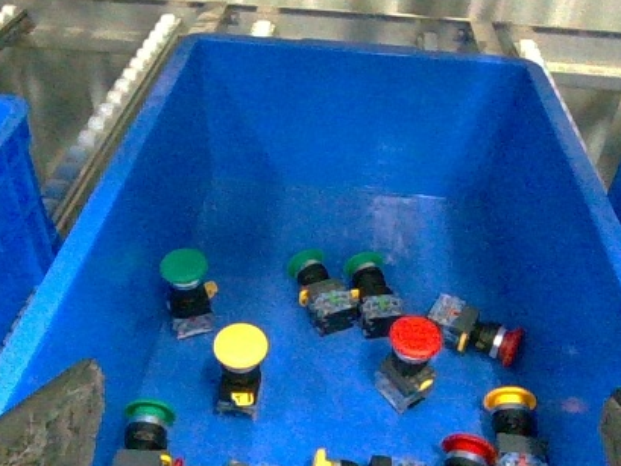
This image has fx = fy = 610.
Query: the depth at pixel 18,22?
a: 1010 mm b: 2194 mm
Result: a: 1010 mm
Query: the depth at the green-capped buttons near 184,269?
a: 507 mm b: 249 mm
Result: a: 507 mm
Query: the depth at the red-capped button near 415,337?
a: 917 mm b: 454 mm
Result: b: 454 mm
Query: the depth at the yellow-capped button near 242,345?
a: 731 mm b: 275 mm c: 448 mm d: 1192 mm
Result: c: 448 mm
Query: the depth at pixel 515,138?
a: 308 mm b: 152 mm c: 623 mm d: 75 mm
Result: c: 623 mm
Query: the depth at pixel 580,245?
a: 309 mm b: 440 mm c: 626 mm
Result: b: 440 mm
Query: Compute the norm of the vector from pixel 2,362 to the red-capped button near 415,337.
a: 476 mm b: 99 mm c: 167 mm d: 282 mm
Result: d: 282 mm
